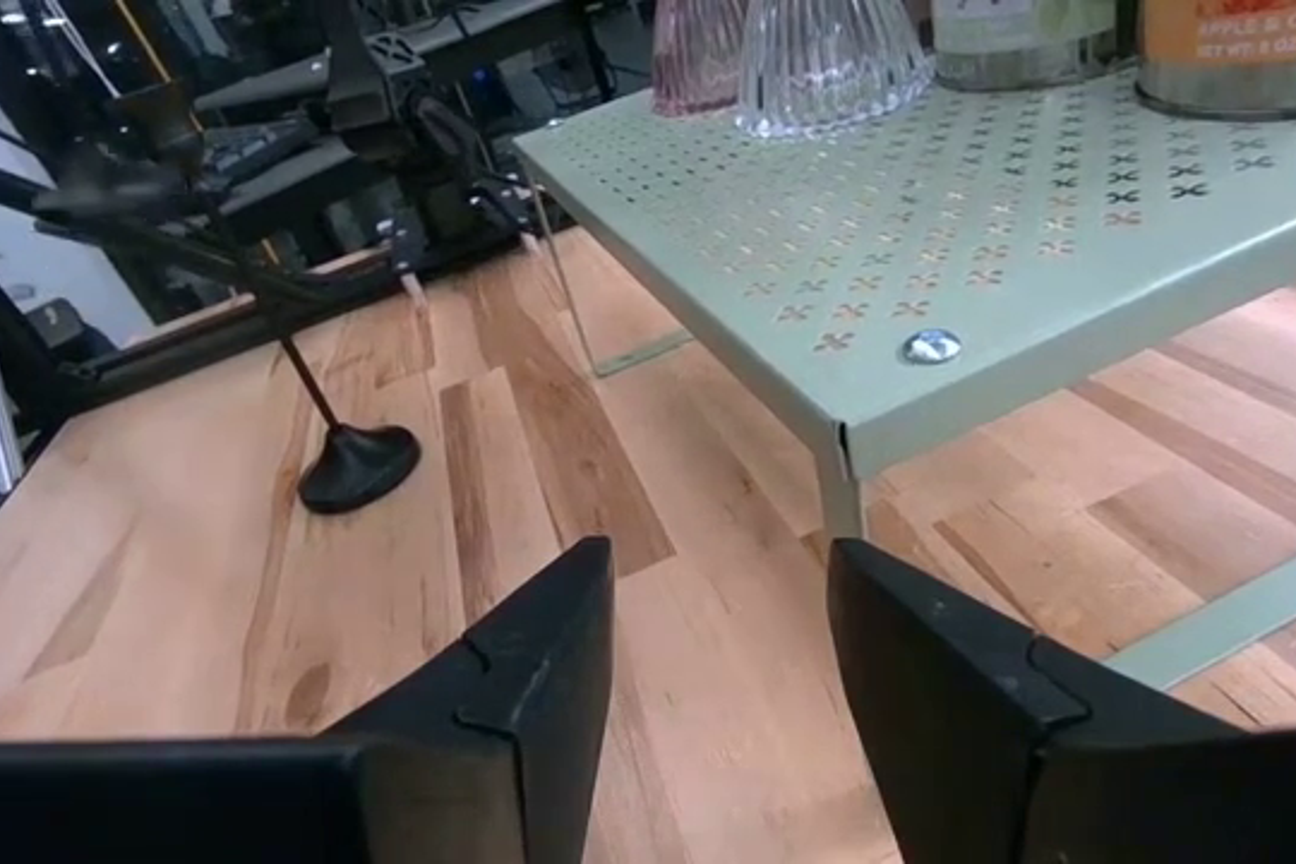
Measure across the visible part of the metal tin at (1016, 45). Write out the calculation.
True size ≈ 5.1 cm
Edges: (937, 45), (1117, 45)
Apparent size = 1117 − 937 = 180 px
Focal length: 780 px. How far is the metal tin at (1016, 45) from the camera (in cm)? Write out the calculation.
Distance from the camera = focal length × true size / apparent size = 780 × 5.1 / 180 = 22.1 cm
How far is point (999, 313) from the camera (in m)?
0.136
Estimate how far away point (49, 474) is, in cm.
55.6
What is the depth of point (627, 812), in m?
0.228
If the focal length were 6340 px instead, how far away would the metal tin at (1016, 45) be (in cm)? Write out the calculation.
Distance from the camera = focal length × true size / apparent size = 6340 × 5.1 / 180 = 179.6 cm
